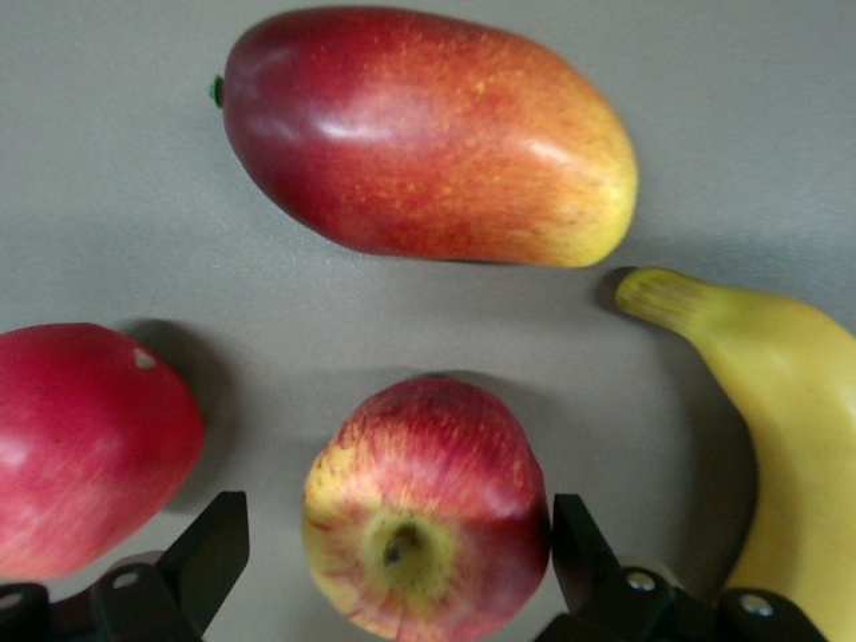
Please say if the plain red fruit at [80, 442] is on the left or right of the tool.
Confirmed: left.
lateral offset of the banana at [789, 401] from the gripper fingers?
11.4 centimeters to the right, approximately.
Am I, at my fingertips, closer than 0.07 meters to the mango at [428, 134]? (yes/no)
No
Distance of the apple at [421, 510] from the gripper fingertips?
About 3.7 centimeters from the apple at [421, 510].
